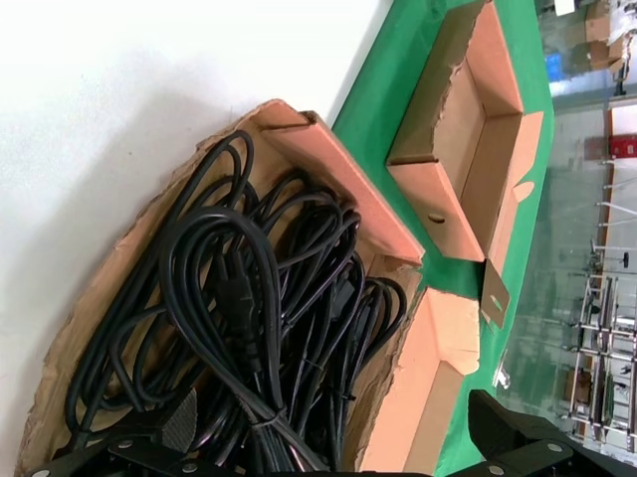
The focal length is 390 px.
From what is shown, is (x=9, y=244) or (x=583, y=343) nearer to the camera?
(x=9, y=244)

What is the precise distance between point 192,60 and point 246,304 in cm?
15.1

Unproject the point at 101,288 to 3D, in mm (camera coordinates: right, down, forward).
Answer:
(-101, 22, 178)

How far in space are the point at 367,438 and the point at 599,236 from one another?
5.313m

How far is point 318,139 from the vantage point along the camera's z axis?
9.25 inches

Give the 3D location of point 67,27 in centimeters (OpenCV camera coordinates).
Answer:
(-12.2, -10.3, 18.6)

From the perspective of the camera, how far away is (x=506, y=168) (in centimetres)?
51.8

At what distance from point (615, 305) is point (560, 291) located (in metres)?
0.999

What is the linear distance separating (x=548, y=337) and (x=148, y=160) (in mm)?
3888

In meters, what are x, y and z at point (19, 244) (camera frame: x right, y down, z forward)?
(-0.136, 0.002, 0.174)

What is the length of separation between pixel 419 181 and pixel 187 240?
242mm

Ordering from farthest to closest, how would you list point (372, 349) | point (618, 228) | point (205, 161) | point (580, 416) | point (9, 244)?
point (618, 228), point (580, 416), point (372, 349), point (205, 161), point (9, 244)

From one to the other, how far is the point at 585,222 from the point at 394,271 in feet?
15.446

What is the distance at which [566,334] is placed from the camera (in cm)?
374.0

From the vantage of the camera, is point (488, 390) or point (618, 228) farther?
point (618, 228)

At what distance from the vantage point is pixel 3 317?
0.171 m

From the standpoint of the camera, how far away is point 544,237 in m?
3.185

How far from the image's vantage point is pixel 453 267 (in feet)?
1.656

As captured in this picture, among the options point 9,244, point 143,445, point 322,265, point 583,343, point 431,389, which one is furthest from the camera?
point 583,343

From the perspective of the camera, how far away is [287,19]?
0.292 m

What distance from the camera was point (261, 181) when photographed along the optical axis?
0.255 m

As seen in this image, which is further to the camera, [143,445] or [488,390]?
[488,390]

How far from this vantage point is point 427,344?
0.425 metres
